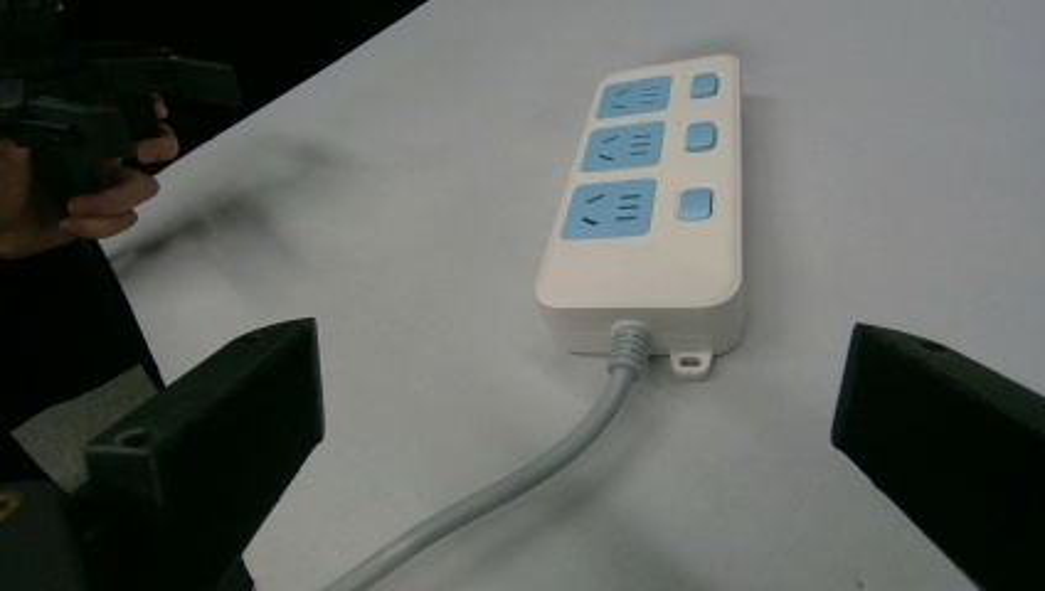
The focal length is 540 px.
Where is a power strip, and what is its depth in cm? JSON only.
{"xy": [639, 267], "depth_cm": 18.6}
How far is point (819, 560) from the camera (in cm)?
13.6
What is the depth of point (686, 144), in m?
0.220
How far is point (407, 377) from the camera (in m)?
0.228
